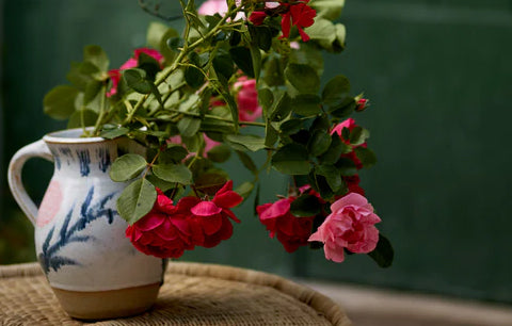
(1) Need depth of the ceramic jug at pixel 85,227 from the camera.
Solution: 1.154m
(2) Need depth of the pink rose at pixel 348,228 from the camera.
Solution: 1.087m
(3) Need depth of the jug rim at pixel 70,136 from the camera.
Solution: 1.223m
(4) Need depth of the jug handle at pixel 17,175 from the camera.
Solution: 1.238m
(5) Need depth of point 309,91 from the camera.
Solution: 1.179m
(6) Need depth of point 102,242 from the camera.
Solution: 1.154m
